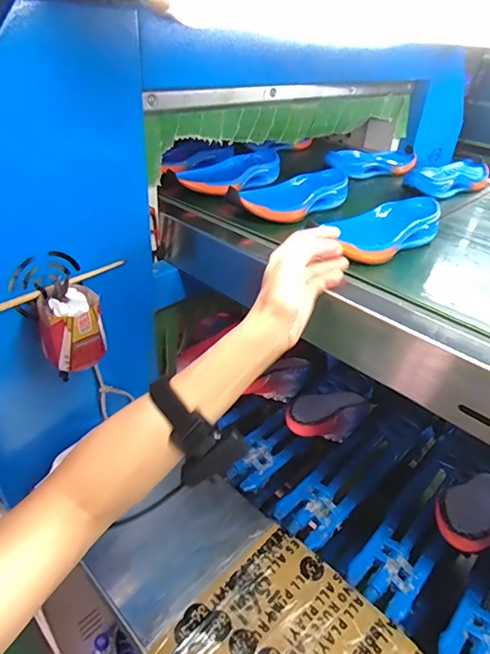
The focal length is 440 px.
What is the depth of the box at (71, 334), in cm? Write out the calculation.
Opposite edges: (71, 284), (71, 373)
Real size ≈ 10.9 cm
Size in pixels = 373 − 284 = 89 px
Depth = focal length × real size / size in pixels = 440 × 10.9 / 89 = 53.9 cm
